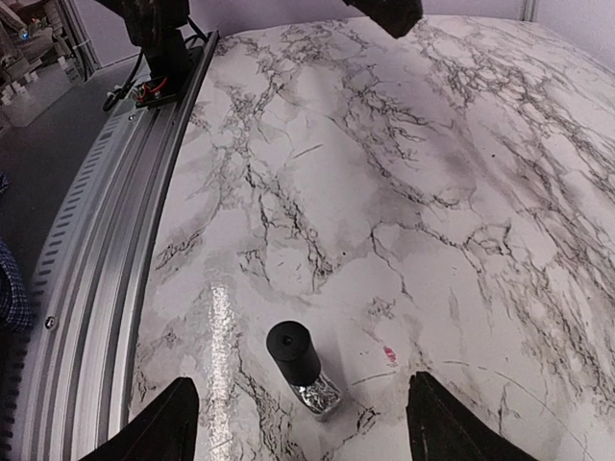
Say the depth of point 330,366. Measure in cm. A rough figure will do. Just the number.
16
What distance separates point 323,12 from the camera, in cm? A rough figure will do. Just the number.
56
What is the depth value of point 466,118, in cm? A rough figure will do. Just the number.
28
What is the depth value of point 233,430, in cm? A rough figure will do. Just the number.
14
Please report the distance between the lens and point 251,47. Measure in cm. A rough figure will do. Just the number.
48
